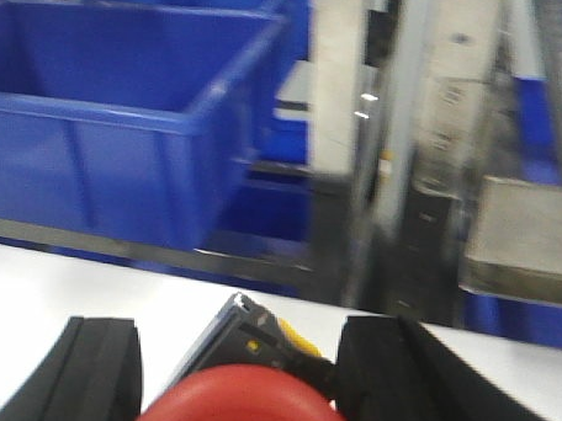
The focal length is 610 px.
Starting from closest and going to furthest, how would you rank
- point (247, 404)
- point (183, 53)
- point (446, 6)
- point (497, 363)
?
point (247, 404) < point (446, 6) < point (497, 363) < point (183, 53)

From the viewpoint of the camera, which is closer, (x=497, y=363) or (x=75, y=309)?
(x=497, y=363)

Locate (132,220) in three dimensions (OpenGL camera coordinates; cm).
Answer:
(-16.3, -1.2, -66.0)

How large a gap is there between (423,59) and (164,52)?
0.497 meters

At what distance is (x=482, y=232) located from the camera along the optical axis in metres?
0.437

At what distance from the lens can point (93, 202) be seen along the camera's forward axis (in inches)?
25.91

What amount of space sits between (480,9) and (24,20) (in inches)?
29.05

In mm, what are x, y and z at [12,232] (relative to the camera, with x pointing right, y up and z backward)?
(-323, -26, -718)

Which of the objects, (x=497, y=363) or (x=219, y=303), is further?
(x=219, y=303)

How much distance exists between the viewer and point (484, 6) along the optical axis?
0.465 metres

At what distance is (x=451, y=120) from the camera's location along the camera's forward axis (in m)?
0.534

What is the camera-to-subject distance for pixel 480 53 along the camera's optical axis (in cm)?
48.8

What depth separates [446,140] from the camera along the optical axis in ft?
1.803

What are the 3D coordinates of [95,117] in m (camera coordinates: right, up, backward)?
(-0.179, 0.090, -0.576)

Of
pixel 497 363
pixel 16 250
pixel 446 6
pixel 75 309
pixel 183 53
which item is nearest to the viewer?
pixel 446 6

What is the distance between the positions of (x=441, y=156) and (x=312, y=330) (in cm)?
19.6

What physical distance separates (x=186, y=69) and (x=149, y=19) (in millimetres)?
89

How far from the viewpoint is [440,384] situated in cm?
9.5

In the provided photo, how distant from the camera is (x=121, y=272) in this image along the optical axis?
595 mm

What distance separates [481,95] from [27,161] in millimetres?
460

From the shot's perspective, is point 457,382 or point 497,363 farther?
point 497,363

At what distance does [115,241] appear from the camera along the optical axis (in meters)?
0.684

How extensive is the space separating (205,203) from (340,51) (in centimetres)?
24.5
